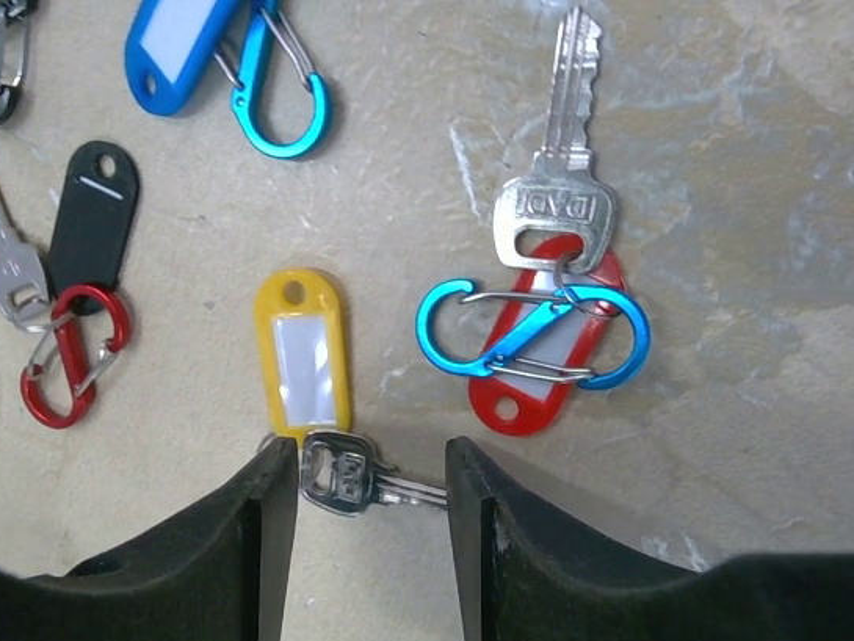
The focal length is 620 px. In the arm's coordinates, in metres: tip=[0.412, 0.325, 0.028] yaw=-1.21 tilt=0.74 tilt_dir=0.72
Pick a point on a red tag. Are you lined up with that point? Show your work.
Red tag: pixel (522, 411)
Going straight down, the gripper lands at: (384, 436)
Offset right in the image ≈ 0.035 m
Offset up in the image ≈ 0.010 m
Image right, in the arm's axes = (cos(yaw), sin(yaw)) = (cos(-1.21), sin(-1.21)) = (0.353, -0.936)
Image up, in the arm's axes = (-sin(yaw), cos(yaw)) = (0.936, 0.353)
Move = offset right × image right + offset up × image up = 0.035 × (0.353, -0.936) + 0.010 × (0.936, 0.353) = (0.022, -0.029) m
Target = tip + move = (0.412, 0.325) + (0.022, -0.029) = (0.434, 0.296) m
Distance to move = √(0.022² + (-0.029)²) = 0.036 m
Lined up (within 0.02 m)? 0.036 ≥ 0.02, so no
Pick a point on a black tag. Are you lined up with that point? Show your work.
Black tag: pixel (93, 212)
Going straight down, the gripper lands at: (384, 436)
Offset right in the image ≈ -0.081 m
Offset up in the image ≈ 0.058 m
Image right, in the arm's axes = (cos(yaw), sin(yaw)) = (cos(-1.21), sin(-1.21)) = (0.353, -0.936)
Image up, in the arm's axes = (-sin(yaw), cos(yaw)) = (0.936, 0.353)
Move = offset right × image right + offset up × image up = -0.081 × (0.353, -0.936) + 0.058 × (0.936, 0.353) = (0.026, 0.096) m
Target = tip + move = (0.412, 0.325) + (0.026, 0.096) = (0.438, 0.421) m
Distance to move = √(0.026² + 0.096²) = 0.099 m
Lined up (within 0.02 m)? 0.099 ≥ 0.02, so no
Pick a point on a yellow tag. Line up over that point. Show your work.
Yellow tag: pixel (300, 369)
Going straight down, the gripper lands at: (384, 436)
Offset right in the image ≈ -0.021 m
Offset up in the image ≈ 0.018 m
Image right, in the arm's axes = (cos(yaw), sin(yaw)) = (cos(-1.21), sin(-1.21)) = (0.353, -0.936)
Image up, in the arm's axes = (-sin(yaw), cos(yaw)) = (0.936, 0.353)
Move = offset right × image right + offset up × image up = -0.021 × (0.353, -0.936) + 0.018 × (0.936, 0.353) = (0.009, 0.026) m
Target = tip + move = (0.412, 0.325) + (0.009, 0.026) = (0.421, 0.351) m
Distance to move = √(0.009² + 0.026²) = 0.028 m
Lined up before the move (within 0.02 m)? 0.028 ≥ 0.02, so no
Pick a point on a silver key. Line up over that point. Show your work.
Silver key: pixel (337, 475)
Going straight down, the gripper lands at: (384, 436)
Offset right in the image ≈ -0.011 m
Offset up in the image ≈ -0.011 m
Image right, in the arm's axes = (cos(yaw), sin(yaw)) = (cos(-1.21), sin(-1.21)) = (0.353, -0.936)
Image up, in the arm's axes = (-sin(yaw), cos(yaw)) = (0.936, 0.353)
Move = offset right × image right + offset up × image up = -0.011 × (0.353, -0.936) + (-0.011) × (0.936, 0.353) = (-0.014, 0.006) m
Target = tip + move = (0.412, 0.325) + (-0.014, 0.006) = (0.398, 0.331) m
Distance to move = √((-0.014)² + 0.006²) = 0.015 m
Lined up before the move (within 0.02 m)? 0.015 < 0.02, so yes
